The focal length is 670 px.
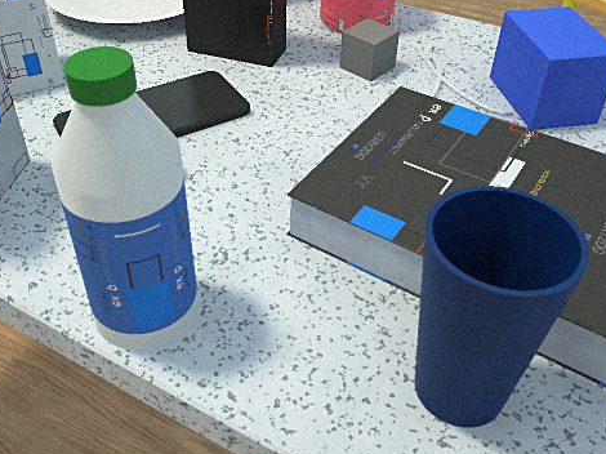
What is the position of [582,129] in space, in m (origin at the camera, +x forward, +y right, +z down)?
(0.546, 0.224, -0.079)

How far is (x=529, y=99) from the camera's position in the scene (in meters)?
0.537

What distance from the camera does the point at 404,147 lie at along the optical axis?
46.3cm

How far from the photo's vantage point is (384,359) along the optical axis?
37.8cm

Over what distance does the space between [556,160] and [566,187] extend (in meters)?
0.028

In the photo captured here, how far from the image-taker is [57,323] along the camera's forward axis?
1.275ft

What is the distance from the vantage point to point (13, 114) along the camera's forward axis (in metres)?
0.467

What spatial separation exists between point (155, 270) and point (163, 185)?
0.168ft

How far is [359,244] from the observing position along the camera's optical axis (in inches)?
16.35

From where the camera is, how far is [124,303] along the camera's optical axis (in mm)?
348

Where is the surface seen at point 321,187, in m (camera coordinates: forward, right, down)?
(0.429, 0.012, -0.025)

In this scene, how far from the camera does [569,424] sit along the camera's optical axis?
13.86 inches

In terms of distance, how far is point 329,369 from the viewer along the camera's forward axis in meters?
0.371

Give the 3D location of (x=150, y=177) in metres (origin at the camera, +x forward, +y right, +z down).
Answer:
(0.303, -0.070, -0.023)
